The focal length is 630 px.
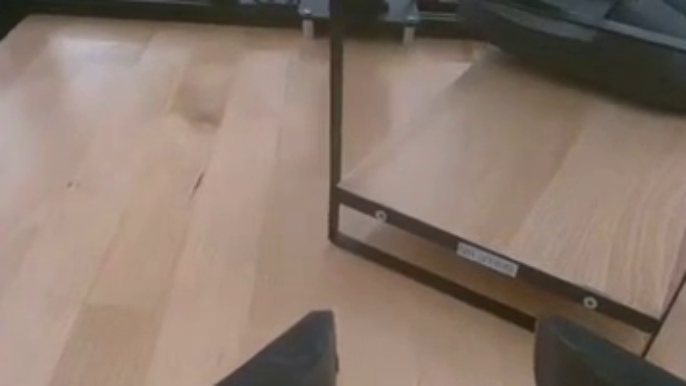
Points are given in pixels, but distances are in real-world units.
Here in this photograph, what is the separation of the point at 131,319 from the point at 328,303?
0.112 m

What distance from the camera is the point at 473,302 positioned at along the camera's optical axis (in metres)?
0.373

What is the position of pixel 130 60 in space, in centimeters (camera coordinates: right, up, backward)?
(-20.1, 12.4, -61.6)

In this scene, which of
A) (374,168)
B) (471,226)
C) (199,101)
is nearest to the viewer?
(471,226)

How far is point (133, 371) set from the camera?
0.324m

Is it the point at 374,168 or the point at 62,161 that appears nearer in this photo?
the point at 374,168

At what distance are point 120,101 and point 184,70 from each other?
0.076m

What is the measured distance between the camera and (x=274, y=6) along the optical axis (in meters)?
0.687

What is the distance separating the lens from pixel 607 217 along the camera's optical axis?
0.370 metres

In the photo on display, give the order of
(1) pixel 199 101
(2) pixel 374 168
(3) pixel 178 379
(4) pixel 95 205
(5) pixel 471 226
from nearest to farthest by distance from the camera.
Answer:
1. (3) pixel 178 379
2. (5) pixel 471 226
3. (2) pixel 374 168
4. (4) pixel 95 205
5. (1) pixel 199 101

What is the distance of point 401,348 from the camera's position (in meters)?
0.344

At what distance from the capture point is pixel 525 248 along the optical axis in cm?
34.4

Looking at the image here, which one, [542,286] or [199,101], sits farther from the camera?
[199,101]

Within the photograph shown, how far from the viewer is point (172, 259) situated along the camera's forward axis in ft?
1.298

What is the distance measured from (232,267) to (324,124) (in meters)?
0.186

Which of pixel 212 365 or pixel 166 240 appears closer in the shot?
pixel 212 365

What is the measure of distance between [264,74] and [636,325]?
412 mm

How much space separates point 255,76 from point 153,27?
0.153 metres

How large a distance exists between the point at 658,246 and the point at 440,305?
130 mm

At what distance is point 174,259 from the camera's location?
0.396 meters

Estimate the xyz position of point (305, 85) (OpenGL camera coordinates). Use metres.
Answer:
(-0.034, 0.098, -0.593)

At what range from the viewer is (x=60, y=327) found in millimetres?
347

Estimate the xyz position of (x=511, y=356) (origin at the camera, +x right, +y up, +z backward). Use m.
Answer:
(0.095, -0.092, -0.343)
